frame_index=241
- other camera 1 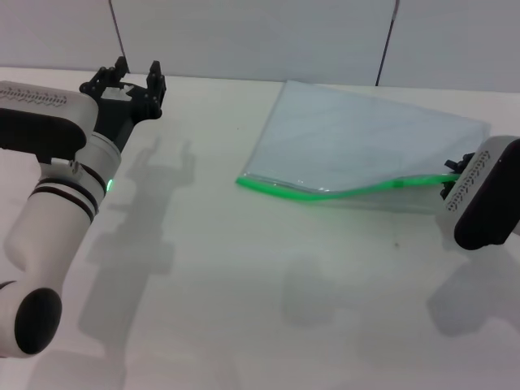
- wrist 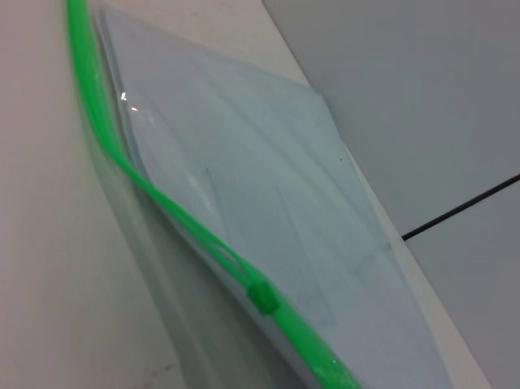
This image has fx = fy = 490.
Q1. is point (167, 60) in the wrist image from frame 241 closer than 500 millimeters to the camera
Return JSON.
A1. {"value": true}

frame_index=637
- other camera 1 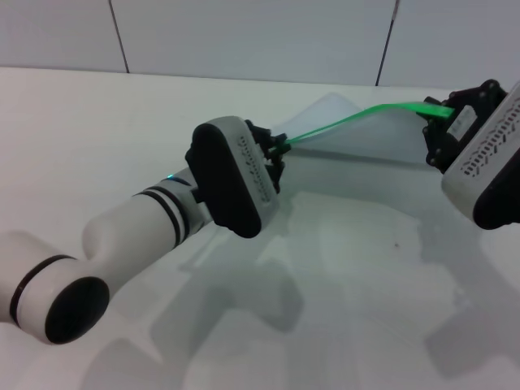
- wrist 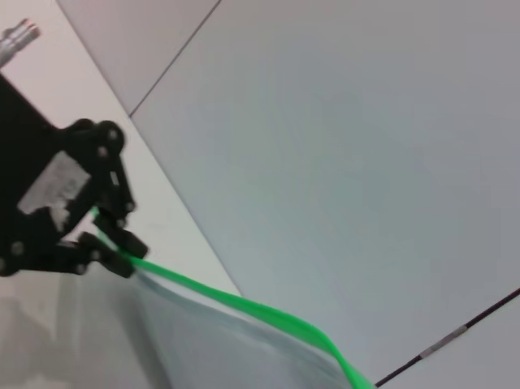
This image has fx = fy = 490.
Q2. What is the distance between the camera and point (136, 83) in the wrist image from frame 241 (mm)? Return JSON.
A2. {"value_mm": 286}

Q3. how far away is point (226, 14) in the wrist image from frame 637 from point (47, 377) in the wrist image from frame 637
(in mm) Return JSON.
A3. {"value_mm": 415}

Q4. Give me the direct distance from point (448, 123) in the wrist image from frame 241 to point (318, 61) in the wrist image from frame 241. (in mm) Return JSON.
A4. {"value_mm": 127}

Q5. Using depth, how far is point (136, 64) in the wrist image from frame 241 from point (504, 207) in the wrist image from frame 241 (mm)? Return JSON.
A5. {"value_mm": 268}

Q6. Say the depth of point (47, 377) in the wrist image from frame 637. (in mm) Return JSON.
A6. {"value_mm": 311}

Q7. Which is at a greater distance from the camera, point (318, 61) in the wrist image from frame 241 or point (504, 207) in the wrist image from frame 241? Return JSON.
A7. {"value": "point (318, 61) in the wrist image from frame 241"}

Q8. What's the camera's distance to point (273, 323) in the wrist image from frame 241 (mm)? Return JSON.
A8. {"value_mm": 262}

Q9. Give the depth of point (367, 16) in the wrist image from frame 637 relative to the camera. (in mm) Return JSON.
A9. {"value_mm": 454}

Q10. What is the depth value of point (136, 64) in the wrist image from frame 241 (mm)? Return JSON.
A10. {"value_mm": 295}

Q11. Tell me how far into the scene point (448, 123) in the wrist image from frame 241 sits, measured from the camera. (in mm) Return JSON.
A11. {"value_mm": 370}

